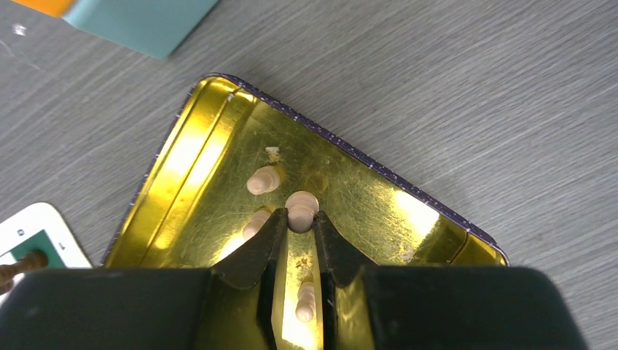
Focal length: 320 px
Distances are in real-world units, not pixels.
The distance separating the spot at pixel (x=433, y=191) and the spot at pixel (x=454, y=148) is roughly 3 cm.
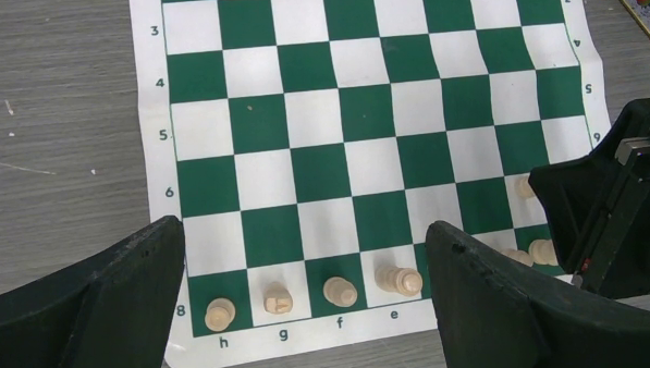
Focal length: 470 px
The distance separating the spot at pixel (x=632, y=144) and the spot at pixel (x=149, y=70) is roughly 27 cm.
